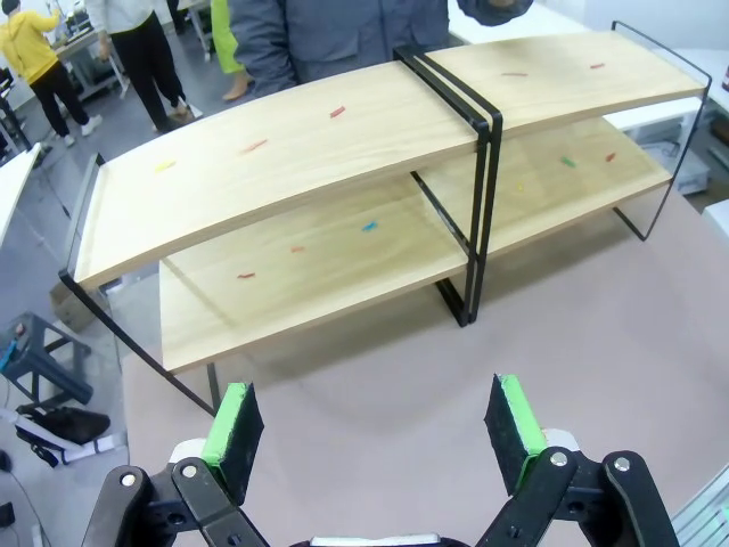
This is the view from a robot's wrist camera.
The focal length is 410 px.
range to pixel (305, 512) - 488 mm.
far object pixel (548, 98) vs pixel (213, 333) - Pixel (213, 333).
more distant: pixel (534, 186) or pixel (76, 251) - Pixel (534, 186).
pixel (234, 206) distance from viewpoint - 342 mm.
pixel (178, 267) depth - 559 mm.
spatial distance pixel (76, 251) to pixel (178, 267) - 219 mm.
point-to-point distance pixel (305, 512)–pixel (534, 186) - 556 mm.
